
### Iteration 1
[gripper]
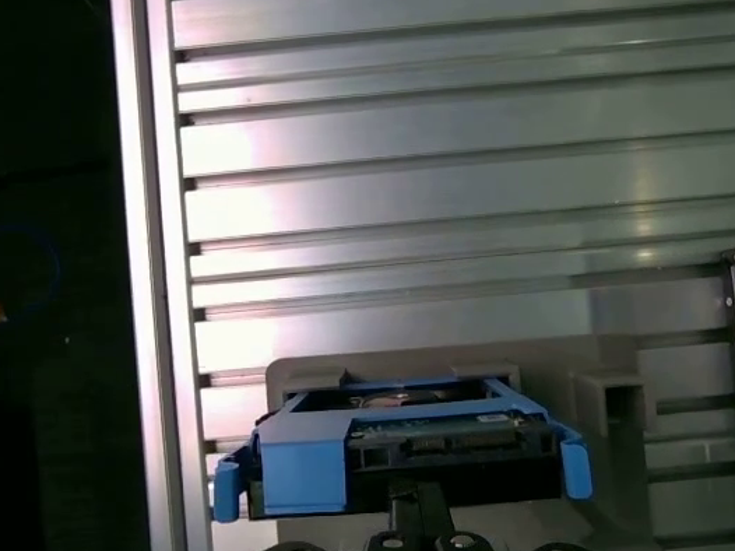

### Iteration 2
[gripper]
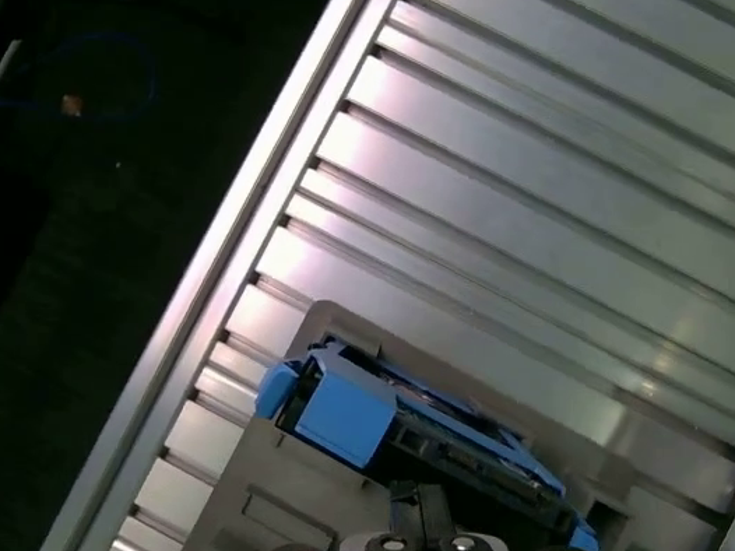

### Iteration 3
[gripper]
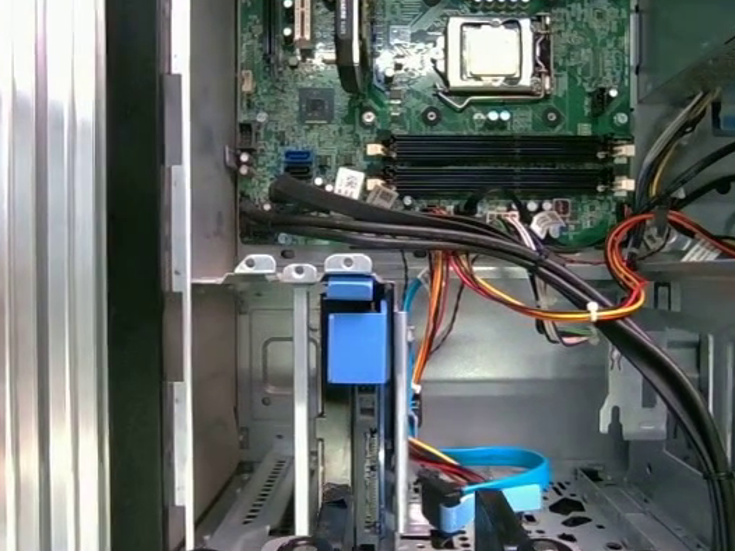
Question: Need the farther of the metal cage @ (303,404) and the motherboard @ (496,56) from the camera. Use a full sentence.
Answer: Between the metal cage @ (303,404) and the motherboard @ (496,56), the greater distance from the camera belongs to the motherboard.

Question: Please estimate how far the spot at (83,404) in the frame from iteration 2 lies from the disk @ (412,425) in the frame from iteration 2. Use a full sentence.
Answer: As the crow flies, the spot at (83,404) in the frame from iteration 2 to the disk @ (412,425) in the frame from iteration 2 is 1149 mm.

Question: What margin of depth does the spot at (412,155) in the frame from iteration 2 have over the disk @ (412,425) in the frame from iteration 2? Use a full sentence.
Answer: The additional distance from the camera to the spot at (412,155) in the frame from iteration 2, beyond the disk @ (412,425) in the frame from iteration 2, is 159 mm.

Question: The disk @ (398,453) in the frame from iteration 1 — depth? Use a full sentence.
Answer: The depth at the disk @ (398,453) in the frame from iteration 1 is 174 mm.

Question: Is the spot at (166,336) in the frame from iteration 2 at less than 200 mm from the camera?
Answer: nope

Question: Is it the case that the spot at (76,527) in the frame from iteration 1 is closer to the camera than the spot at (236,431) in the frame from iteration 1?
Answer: nope

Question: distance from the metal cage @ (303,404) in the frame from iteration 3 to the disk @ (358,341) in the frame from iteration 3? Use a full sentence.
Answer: The segment joining the metal cage @ (303,404) in the frame from iteration 3 and the disk @ (358,341) in the frame from iteration 3 has a length of 32 mm.

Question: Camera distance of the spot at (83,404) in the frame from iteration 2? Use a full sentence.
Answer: The camera sees the spot at (83,404) in the frame from iteration 2 at a depth of 1138 mm.

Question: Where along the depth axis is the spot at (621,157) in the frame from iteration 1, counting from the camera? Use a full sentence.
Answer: The distance between the lens and the spot at (621,157) in the frame from iteration 1 is 328 mm.

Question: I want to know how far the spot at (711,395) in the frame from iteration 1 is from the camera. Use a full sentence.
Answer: The estimated depth of the spot at (711,395) in the frame from iteration 1 from the camera is 319 mm.

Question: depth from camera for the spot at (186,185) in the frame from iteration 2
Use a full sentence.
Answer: The z-distance from the camera to the spot at (186,185) in the frame from iteration 2 is 1150 mm.

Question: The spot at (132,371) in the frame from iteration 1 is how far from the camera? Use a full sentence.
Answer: Relative to the camera, the spot at (132,371) in the frame from iteration 1 sits at a depth of 1132 mm.

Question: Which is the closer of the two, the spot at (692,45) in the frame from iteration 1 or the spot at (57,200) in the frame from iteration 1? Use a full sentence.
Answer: Depth-wise, of the spot at (692,45) in the frame from iteration 1 and the spot at (57,200) in the frame from iteration 1, the nearer is the spot at (692,45) in the frame from iteration 1.

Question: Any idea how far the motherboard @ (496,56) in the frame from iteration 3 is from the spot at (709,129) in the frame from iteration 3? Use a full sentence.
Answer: The straight-line distance between the motherboard @ (496,56) in the frame from iteration 3 and the spot at (709,129) in the frame from iteration 3 is 146 mm.

